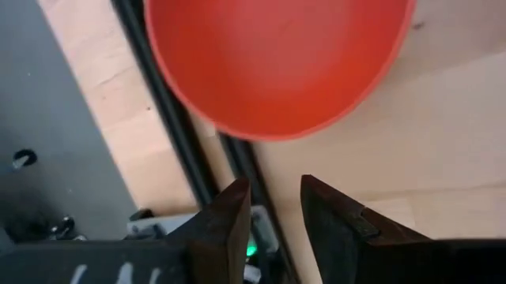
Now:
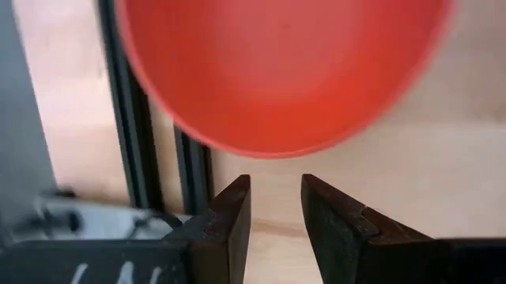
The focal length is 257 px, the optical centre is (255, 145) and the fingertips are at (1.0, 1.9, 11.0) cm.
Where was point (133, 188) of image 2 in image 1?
[198, 195]
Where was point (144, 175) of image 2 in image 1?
[204, 181]
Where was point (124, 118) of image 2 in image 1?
[177, 138]
